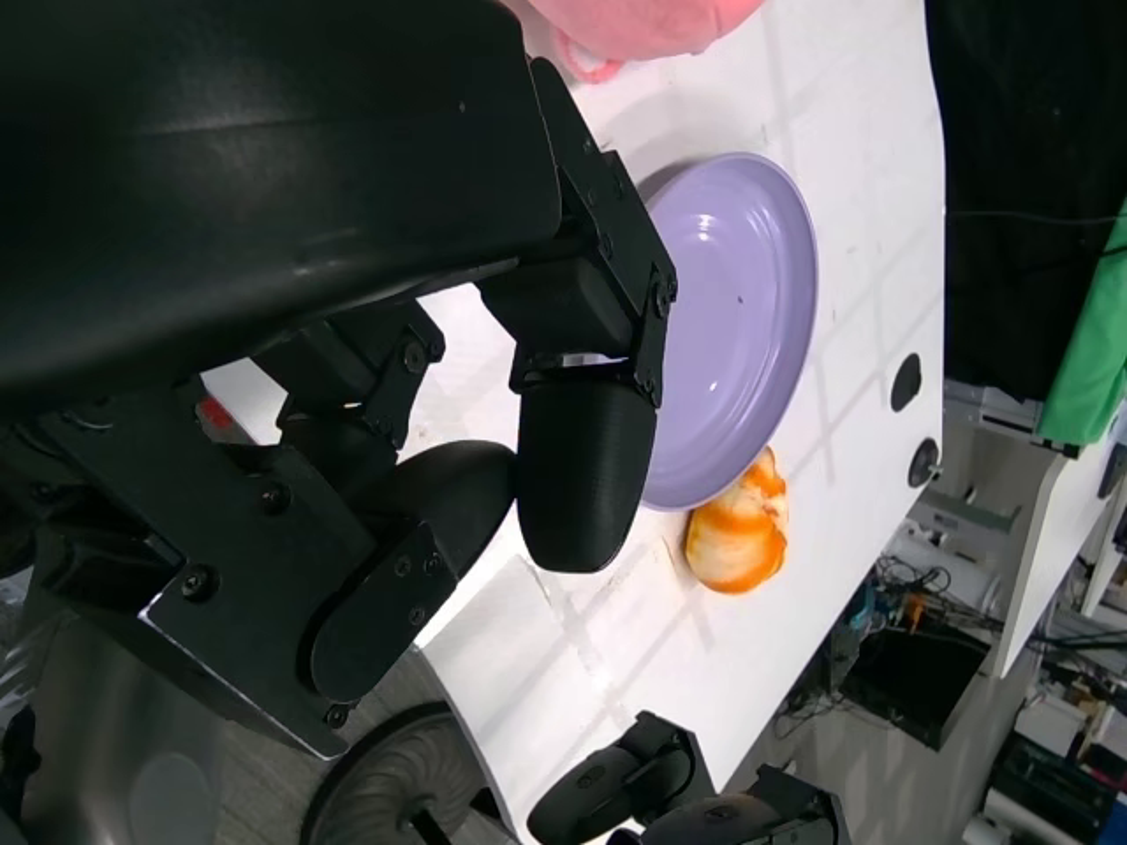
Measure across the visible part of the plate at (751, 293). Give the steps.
True span ≈ 20.0 cm
Edges: (728, 154), (730, 483)
Span in the image = √((730 - 728)² + (483 - 154)²) = 329 px
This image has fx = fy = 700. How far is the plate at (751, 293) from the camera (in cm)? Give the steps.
Distance = focal length · true span / span in the image = 700 · 20.0 / 329 = 42.6 cm
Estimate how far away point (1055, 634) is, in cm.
228.9
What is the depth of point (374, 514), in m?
0.104
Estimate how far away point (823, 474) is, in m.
0.602
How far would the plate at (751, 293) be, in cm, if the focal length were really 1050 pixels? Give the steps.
Distance = focal length · true span / span in the image = 1050 · 20.0 / 329 = 63.8 cm
